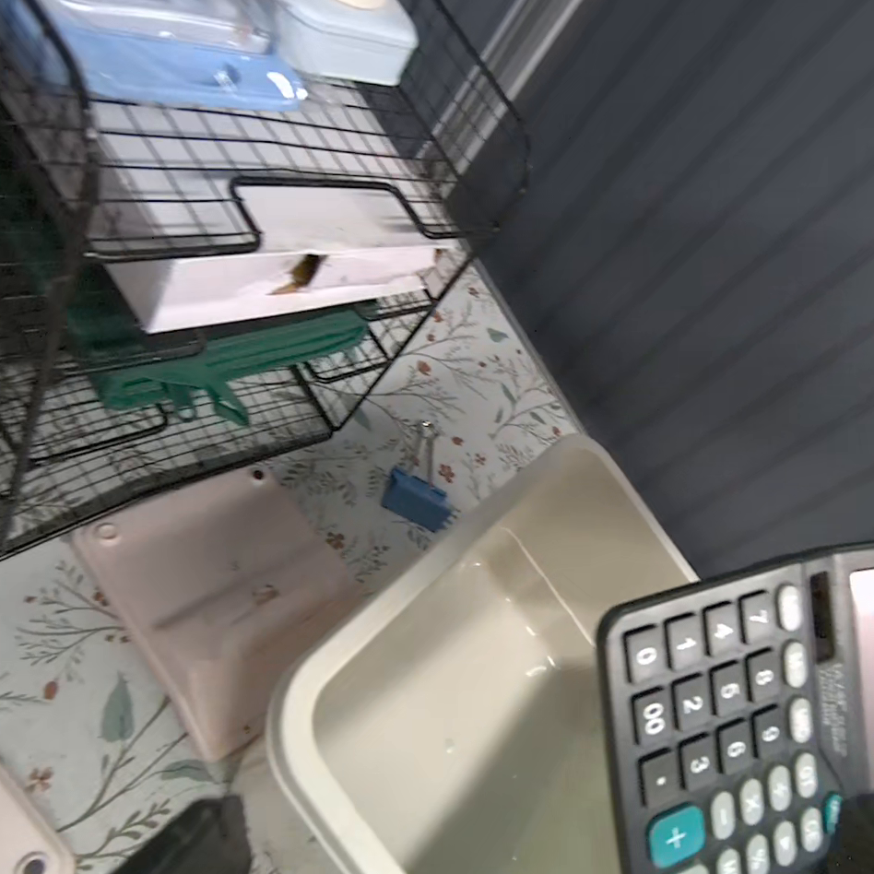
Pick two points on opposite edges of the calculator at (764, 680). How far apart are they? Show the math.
Actual span ~ 10.9 cm
Edges: (746, 570), (795, 871)
Span in pixels = sqrt((795 - 746)**2 + (871 - 570)**2) = 305 px
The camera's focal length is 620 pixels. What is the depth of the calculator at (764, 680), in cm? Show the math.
Depth = focal length * actual span / span in pixels = 620 * 10.9 / 305 = 22.2 cm
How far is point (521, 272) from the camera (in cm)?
76.9
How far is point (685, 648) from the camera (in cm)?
21.0
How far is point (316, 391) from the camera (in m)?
0.48
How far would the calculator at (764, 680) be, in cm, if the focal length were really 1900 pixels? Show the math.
Depth = focal length * actual span / span in pixels = 1900 * 10.9 / 305 = 67.9 cm
